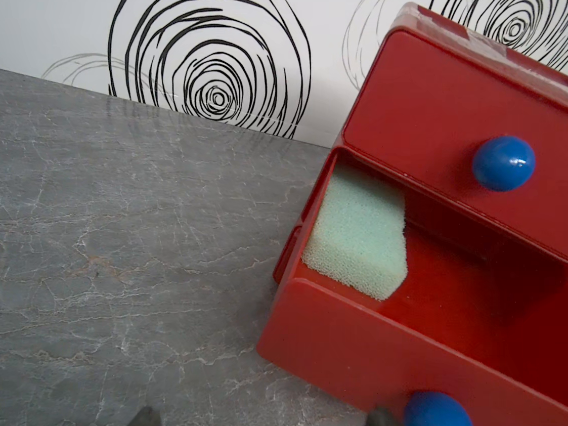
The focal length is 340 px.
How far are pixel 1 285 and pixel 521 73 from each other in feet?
1.250

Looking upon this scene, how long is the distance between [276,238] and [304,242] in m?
0.200

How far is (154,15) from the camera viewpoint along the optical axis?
1.546 feet

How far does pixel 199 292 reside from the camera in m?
0.297

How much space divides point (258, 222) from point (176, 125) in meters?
0.196

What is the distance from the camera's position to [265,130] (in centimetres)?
60.8

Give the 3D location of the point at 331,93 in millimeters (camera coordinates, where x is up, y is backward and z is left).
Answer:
(191, -604, -79)

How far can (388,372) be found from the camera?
16.9 cm

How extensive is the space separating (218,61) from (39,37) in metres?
0.243

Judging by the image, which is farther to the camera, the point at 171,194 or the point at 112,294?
the point at 171,194

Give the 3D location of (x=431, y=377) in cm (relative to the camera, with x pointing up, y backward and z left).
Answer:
(-7.3, -16.2, -6.9)

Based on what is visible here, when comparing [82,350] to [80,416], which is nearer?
[80,416]

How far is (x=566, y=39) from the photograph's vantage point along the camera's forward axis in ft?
2.113

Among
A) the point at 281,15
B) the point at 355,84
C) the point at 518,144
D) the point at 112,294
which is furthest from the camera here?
the point at 355,84

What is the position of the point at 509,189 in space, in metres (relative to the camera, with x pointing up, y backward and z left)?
(0.011, -0.200, -0.125)

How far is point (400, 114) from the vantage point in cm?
21.6

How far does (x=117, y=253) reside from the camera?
29.3 cm

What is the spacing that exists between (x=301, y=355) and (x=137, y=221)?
224 millimetres

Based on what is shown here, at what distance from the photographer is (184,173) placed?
409mm

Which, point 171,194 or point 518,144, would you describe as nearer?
point 518,144

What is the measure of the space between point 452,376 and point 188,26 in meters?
0.509

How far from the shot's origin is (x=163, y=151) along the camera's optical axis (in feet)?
1.391

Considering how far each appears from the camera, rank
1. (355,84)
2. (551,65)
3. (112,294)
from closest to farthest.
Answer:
(112,294), (355,84), (551,65)
